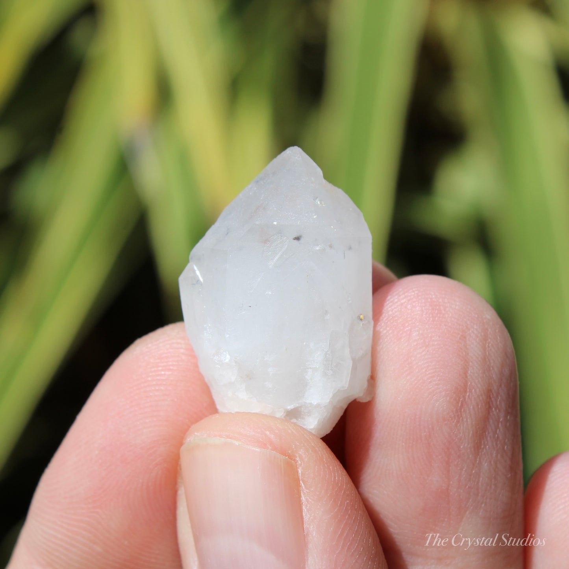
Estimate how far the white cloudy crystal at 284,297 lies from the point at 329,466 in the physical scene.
Measured point to point, the point at 329,466 and the white cloudy crystal at 284,297 are 1.8 cm apart.

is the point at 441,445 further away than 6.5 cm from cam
yep

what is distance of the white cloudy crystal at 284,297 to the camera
The picture puts the white cloudy crystal at 284,297 at a depth of 9.2 cm.

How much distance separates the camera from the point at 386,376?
In camera coordinates, the point at 386,376 has a depth of 9.7 cm.

